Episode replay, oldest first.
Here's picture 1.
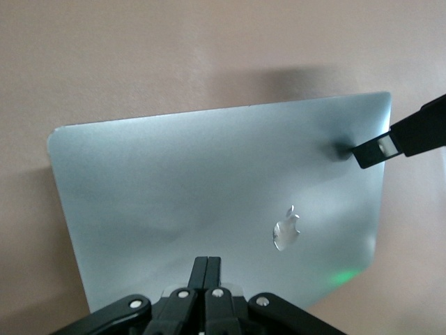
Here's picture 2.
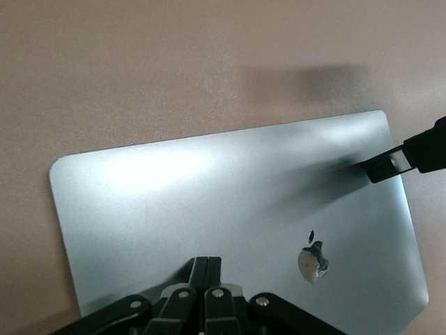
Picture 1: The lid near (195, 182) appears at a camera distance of 8.2 inches.
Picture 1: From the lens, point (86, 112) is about 7.8 inches away.
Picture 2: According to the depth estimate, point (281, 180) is 8.2 inches from the camera.
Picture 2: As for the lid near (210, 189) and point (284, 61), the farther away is point (284, 61).
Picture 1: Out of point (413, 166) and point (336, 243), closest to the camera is point (336, 243).
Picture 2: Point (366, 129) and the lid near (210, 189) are 7.4 inches apart.
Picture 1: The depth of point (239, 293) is 5.6 inches.
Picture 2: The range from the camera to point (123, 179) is 6.0 inches.
